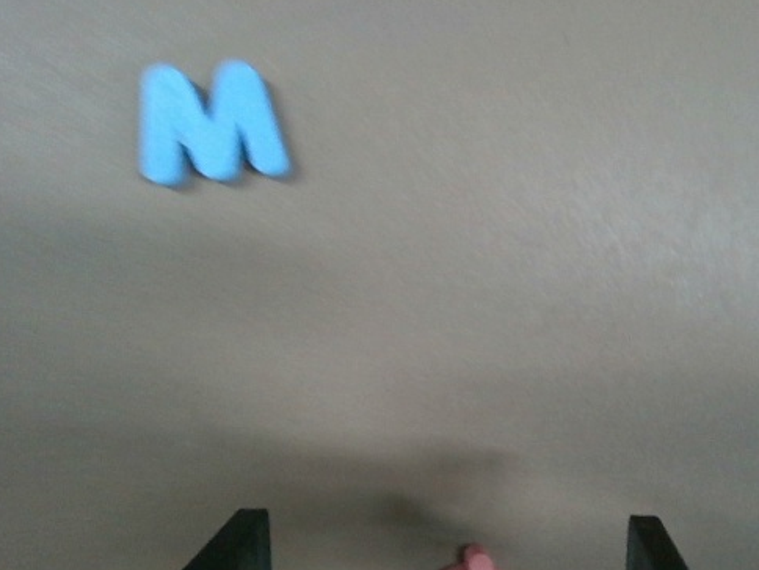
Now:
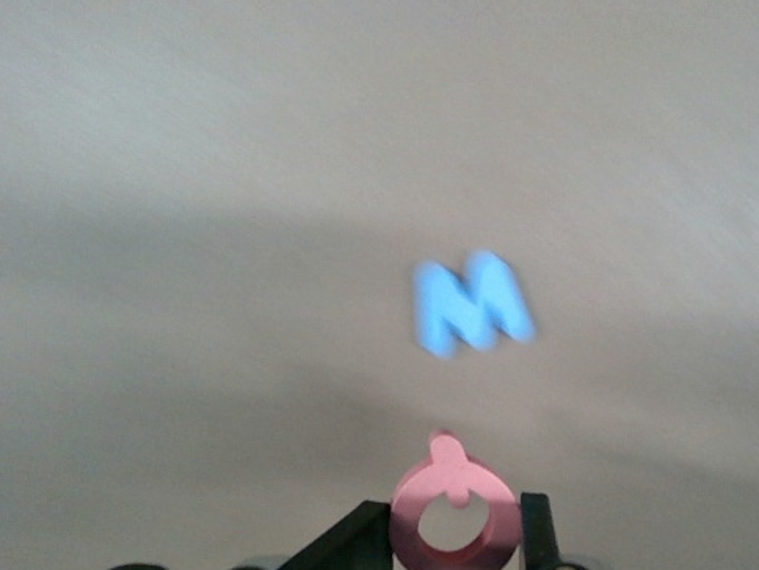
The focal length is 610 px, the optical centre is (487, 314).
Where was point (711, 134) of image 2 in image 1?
out of view
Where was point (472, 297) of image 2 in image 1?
[210, 112]
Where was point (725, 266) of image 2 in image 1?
[526, 123]
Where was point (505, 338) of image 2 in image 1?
[252, 172]
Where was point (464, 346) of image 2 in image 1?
[196, 174]
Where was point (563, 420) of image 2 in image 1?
[321, 288]
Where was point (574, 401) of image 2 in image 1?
[336, 265]
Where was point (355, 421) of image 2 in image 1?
[36, 264]
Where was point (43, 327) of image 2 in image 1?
out of view
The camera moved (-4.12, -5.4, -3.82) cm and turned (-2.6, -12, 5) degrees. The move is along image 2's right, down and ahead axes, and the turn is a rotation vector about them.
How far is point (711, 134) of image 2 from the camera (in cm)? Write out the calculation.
Match in image 1: out of view, so can't triangulate
Estimated depth ≈ 21.6 cm
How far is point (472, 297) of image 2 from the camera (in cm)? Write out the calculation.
Match in image 1: (210, 112)
Lens distortion: small
Corrected for the turn = (210, 112) rotated by (2.6, 12, -5) degrees = (333, 115)
Shift in y = 115 − 297 = -182 px
Pixels from centre = 115 − 314 = -199 px
Depth = (focal length × move down − pixels from centre × move ahead) / shift = (610 × (-5.4) − (-199) × (-3.82)) / (-182) = (-3294 − 760.18) / (-182) = -4054.18 / (-182) = 22.3 cm
